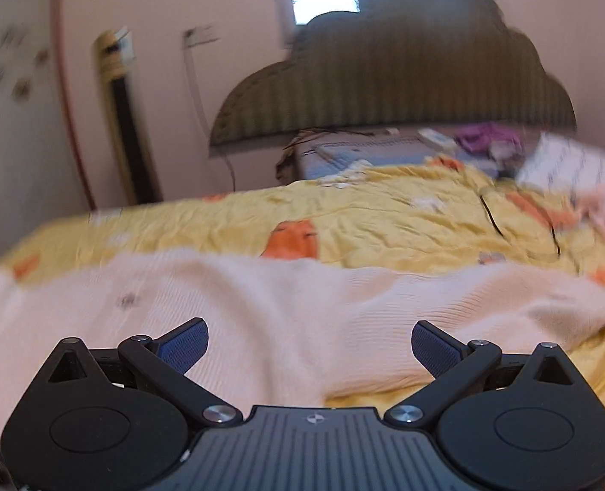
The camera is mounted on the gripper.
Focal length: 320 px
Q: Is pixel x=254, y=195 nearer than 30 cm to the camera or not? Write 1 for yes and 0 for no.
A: 0
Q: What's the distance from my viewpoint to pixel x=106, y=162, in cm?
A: 130.1 cm
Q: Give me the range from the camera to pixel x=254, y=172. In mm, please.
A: 1383 mm
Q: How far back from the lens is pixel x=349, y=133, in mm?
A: 1174 mm
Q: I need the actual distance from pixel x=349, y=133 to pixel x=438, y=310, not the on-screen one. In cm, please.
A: 103.3 cm
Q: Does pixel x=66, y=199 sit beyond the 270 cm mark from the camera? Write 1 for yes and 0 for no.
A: 0
